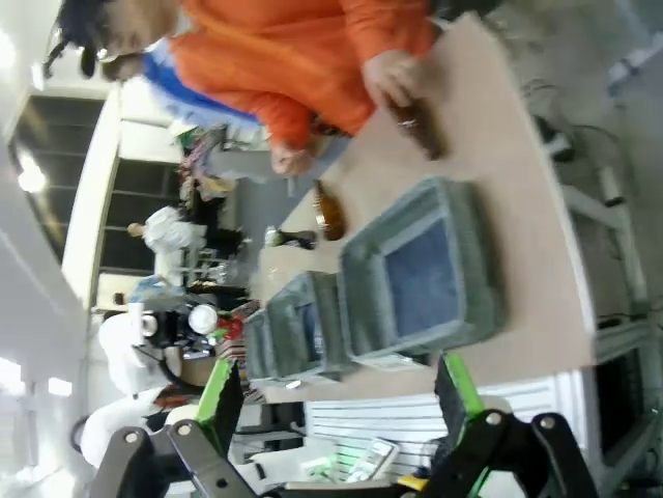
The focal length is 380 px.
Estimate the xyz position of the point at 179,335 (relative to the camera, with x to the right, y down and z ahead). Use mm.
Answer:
(-296, 155, 670)

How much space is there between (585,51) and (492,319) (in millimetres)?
1397

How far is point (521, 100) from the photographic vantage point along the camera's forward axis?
44.9 cm

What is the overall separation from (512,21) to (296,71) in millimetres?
1393

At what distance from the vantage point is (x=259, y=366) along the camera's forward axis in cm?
126.0

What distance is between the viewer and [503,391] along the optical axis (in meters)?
0.58

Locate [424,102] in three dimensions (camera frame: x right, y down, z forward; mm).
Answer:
(172, -287, 640)

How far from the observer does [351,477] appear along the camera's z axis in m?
0.82

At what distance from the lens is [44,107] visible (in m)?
4.77

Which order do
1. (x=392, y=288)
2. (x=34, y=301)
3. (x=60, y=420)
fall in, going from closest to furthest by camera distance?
(x=392, y=288)
(x=34, y=301)
(x=60, y=420)

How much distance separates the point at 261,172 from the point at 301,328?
225.7 centimetres

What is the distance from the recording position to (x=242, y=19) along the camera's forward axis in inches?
24.73

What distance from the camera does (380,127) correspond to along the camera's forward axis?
769 millimetres

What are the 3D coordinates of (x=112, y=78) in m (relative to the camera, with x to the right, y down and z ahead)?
(-1.022, -0.825, 1.374)

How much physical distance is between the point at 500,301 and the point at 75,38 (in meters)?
0.90

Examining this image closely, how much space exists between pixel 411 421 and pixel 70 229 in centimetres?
639.2

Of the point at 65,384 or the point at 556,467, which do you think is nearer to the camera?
the point at 556,467

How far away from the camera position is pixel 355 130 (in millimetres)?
937

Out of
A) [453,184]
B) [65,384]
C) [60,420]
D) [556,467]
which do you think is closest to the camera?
[556,467]

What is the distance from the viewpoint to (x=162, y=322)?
658 millimetres

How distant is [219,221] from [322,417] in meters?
5.11

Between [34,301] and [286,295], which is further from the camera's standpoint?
[34,301]

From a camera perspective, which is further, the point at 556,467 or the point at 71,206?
the point at 71,206
